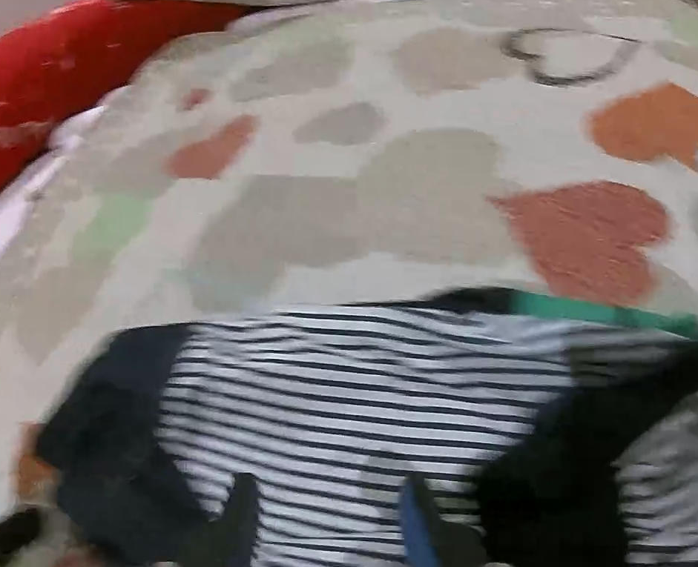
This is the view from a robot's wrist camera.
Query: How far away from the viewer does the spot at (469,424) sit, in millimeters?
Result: 157 mm
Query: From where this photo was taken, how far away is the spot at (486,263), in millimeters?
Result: 210 mm
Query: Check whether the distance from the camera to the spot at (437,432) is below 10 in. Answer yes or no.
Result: yes
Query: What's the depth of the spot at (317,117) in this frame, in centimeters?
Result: 34.1 cm
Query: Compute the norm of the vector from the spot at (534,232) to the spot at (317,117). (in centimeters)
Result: 20.0 cm
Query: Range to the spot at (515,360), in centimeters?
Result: 16.0 cm
